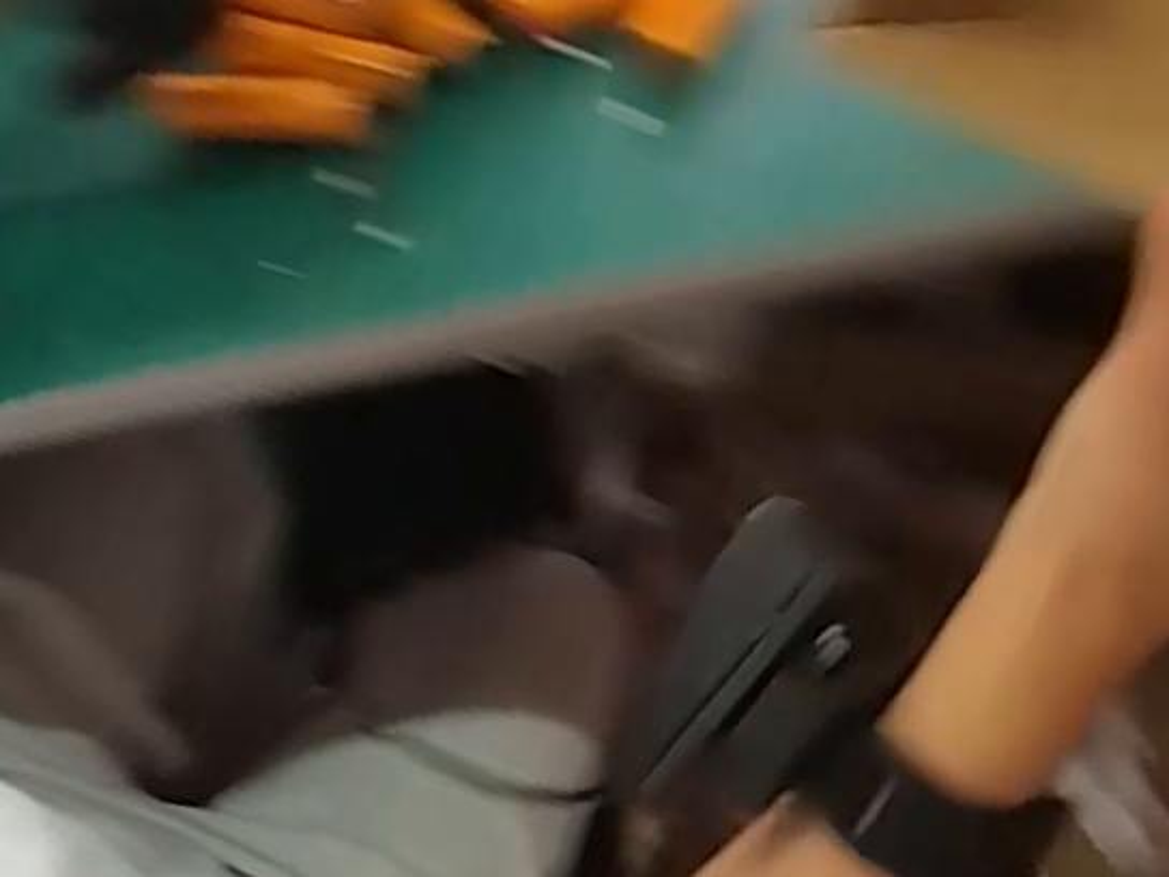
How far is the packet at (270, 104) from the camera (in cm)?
44.9
